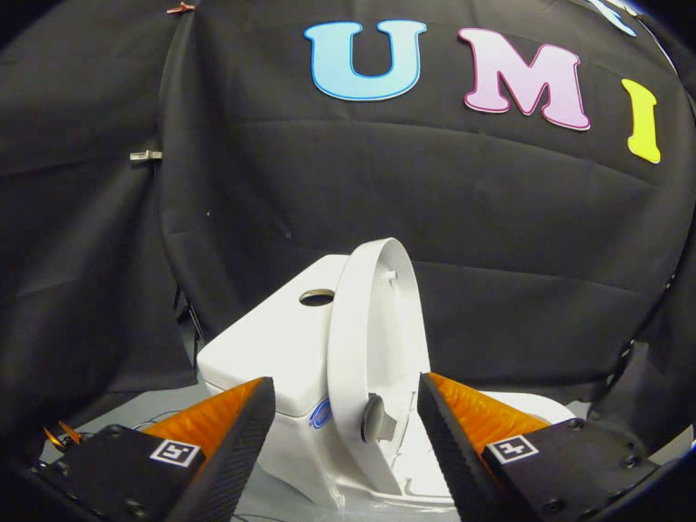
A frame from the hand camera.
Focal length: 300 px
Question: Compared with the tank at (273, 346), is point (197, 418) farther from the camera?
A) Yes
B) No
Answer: B

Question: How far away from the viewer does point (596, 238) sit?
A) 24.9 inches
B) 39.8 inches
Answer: A

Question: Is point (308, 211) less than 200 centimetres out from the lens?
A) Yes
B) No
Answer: A

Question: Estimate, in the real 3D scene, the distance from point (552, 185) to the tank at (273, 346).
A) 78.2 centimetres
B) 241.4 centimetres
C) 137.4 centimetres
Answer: A

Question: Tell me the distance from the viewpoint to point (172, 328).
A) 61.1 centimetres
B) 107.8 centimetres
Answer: B

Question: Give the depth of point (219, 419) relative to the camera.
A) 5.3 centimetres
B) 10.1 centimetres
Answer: B

